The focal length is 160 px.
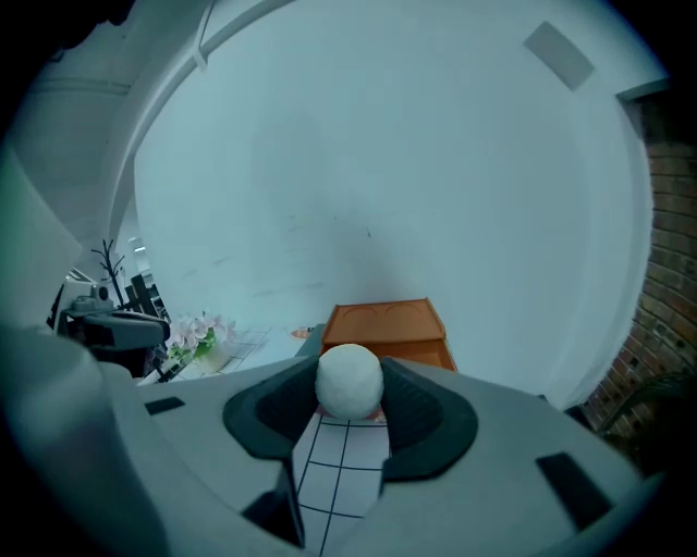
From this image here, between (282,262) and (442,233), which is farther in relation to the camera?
(282,262)

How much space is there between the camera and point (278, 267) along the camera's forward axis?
1.644 ft

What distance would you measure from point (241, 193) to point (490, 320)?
89.0 cm

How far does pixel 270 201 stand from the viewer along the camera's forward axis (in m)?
0.435

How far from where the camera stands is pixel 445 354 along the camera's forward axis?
0.264 m

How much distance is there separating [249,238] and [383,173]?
0.454m

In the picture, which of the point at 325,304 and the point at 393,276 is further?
the point at 325,304

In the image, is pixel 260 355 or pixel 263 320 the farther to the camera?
pixel 263 320

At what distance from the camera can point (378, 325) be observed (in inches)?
13.74

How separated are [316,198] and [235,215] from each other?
0.306 metres

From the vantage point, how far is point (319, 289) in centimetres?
49.3

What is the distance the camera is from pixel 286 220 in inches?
17.50

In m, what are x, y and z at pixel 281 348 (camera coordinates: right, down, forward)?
(-0.211, 0.219, 0.460)

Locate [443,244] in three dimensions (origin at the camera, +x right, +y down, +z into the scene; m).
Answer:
(0.235, -0.084, 0.378)

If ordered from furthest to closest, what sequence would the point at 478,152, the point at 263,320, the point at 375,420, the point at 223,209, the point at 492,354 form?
the point at 263,320 > the point at 223,209 > the point at 492,354 > the point at 478,152 > the point at 375,420

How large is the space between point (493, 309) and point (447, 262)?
226mm

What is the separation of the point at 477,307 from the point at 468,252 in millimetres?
169

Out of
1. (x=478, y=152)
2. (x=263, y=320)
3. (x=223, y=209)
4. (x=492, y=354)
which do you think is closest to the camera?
(x=478, y=152)

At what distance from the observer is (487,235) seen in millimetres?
343

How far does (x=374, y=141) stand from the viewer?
332mm

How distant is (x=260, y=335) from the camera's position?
53.9cm

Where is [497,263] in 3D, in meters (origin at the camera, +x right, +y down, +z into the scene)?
(0.399, -0.038, 0.358)

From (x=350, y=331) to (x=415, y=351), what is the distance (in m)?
0.146
